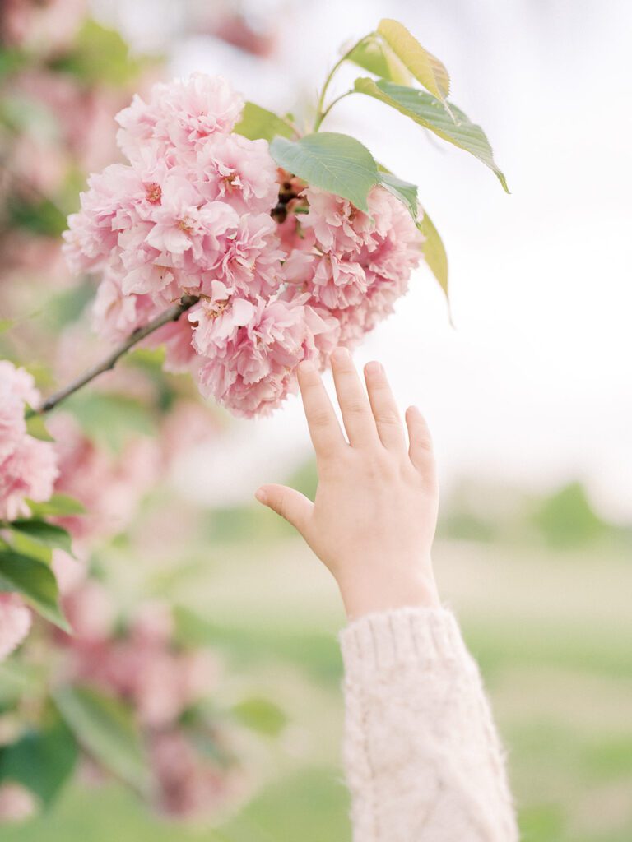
Determine whether the pink cherry blossom at (233,248) is positioned at a distance of less than 290 mm from the camera.
=> No
Determine whether the green leaf at (434,118) is positioned at a distance of less than 500 mm from the camera.
=> No
Determine whether pixel (208,214) is positioned at a distance of less than 400 mm from the camera.
=> No
Determine whether pixel (390,609) is positioned at a distance of less than 300 mm from the camera.
=> No
Determine whether pixel (267,248) is positioned at a distance of less than 400 mm from the camera.
=> No
Determine whether pixel (365,381) is positioned at a distance of less than 300 mm from the camera.
=> No
Q: distance between the pink cherry blossom at (233,248) and the green leaf at (434,118) (millimeters)?
=> 120 mm
